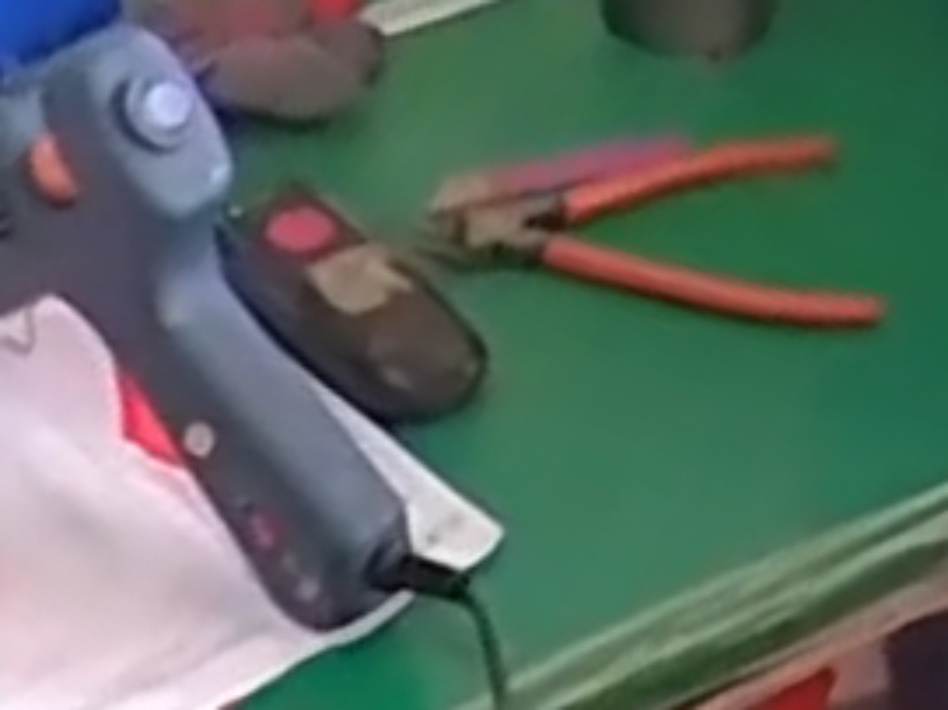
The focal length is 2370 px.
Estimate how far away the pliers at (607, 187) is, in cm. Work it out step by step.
Edge pixels: (428, 209), (884, 316)
Real size across the view ≈ 15.3 cm
Apparent size = √((884 - 428)² + (316 - 209)²) = 468 px
Distance from the camera = focal length · real size / apparent size = 2370 · 15.3 / 468 = 77.5 cm
